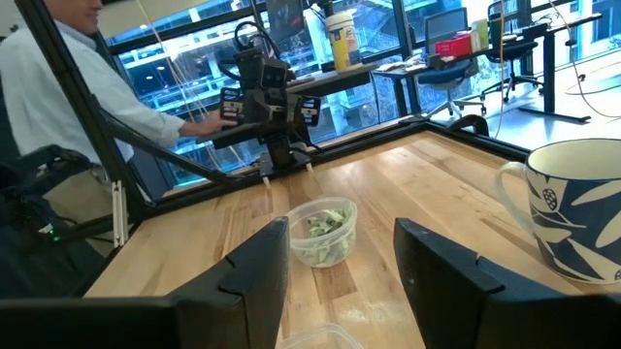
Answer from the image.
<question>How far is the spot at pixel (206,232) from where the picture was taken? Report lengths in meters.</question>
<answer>Somewhere near 0.586 m.</answer>
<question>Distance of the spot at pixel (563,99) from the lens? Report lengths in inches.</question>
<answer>Roughly 123.1 in.</answer>
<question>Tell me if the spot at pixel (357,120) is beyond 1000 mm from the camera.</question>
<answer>Yes</answer>
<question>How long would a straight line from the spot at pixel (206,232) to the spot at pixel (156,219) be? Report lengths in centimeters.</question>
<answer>My estimate is 20.9 cm.</answer>
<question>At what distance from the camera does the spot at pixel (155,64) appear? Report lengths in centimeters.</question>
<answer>Roughly 328.6 cm.</answer>
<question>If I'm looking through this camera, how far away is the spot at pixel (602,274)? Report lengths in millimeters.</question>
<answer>I'd say 265 mm.</answer>
